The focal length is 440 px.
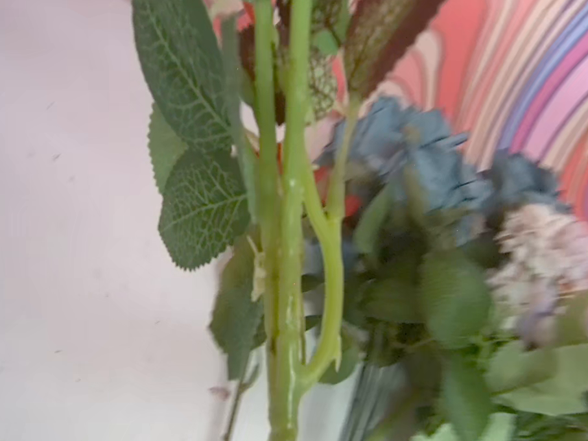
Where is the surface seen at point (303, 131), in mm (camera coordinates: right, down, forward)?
(2, -15, 83)

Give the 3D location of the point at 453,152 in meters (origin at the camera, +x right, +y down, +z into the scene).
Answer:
(0.097, -0.037, 0.274)

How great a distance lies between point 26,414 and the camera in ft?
0.69

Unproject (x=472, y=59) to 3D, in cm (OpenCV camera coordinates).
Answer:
(17.0, -14.2, 44.1)

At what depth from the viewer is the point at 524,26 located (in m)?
0.42

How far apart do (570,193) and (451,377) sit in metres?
0.38

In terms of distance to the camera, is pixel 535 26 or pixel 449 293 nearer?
pixel 449 293

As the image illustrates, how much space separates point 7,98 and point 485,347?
0.34m

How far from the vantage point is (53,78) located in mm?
330

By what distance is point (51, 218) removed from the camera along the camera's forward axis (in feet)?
0.89

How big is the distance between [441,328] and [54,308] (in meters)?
0.22

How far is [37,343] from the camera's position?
23.1 cm

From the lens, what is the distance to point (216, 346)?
276 millimetres

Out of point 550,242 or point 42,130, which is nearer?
point 550,242

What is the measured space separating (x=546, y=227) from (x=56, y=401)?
0.29 m

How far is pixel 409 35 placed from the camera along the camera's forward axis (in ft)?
0.29

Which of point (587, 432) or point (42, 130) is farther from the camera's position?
point (42, 130)

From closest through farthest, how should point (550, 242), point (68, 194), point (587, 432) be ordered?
point (587, 432), point (550, 242), point (68, 194)

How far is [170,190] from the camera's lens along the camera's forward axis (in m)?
0.10

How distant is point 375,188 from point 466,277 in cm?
9.2

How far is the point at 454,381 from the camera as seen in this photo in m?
0.23

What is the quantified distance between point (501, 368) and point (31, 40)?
389 mm

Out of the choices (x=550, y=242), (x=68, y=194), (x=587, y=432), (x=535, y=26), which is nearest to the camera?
(x=587, y=432)
